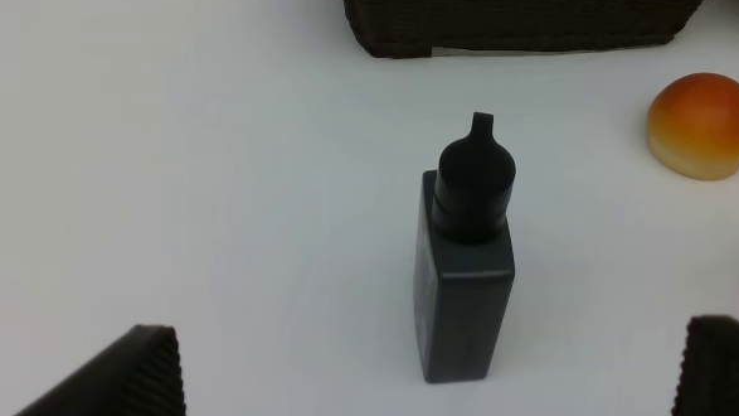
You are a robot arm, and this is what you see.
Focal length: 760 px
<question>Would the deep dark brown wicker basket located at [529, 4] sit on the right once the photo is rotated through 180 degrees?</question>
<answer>No</answer>
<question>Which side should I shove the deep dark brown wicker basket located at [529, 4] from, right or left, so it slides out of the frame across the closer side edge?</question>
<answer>Left</answer>
